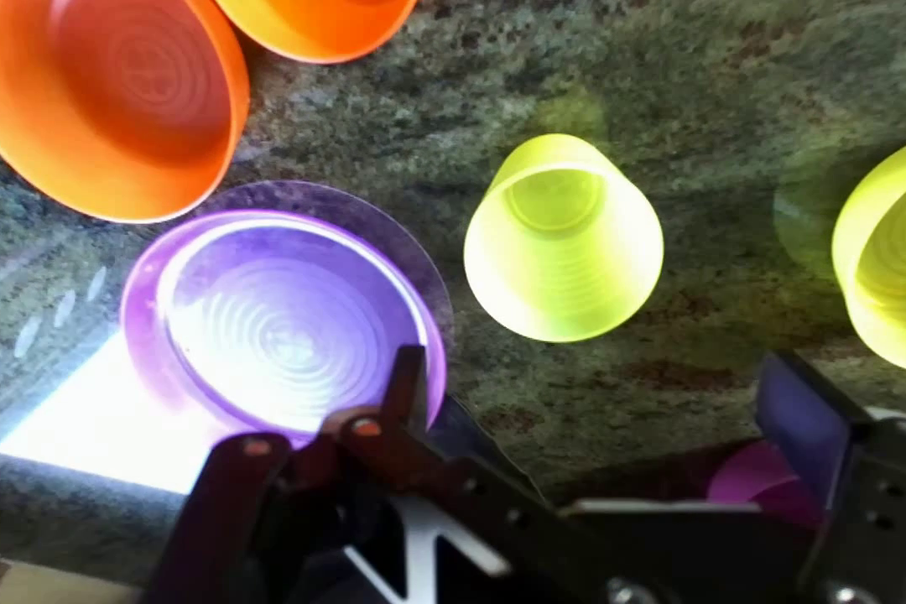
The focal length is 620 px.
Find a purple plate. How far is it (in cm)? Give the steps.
Position in the image: (271, 309)
Opposite edges: (125, 289), (443, 363)
Size in the image = √((443 - 125)² + (363 - 289)²) = 326 px
Actual size ≈ 18.1 cm
Distance from the camera = focal length × actual size / size in the image = 620 × 18.1 / 326 = 34.4 cm
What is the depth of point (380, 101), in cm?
30.0
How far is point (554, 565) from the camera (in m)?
0.073
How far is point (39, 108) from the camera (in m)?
0.288
